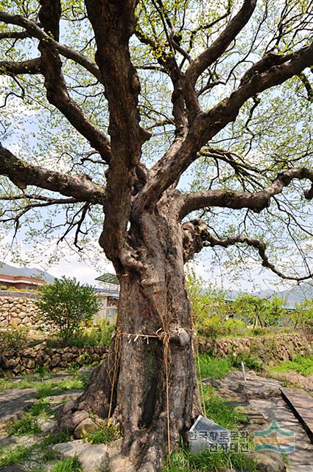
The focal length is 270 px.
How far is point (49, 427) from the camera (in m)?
3.81
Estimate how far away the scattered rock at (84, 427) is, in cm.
340.8
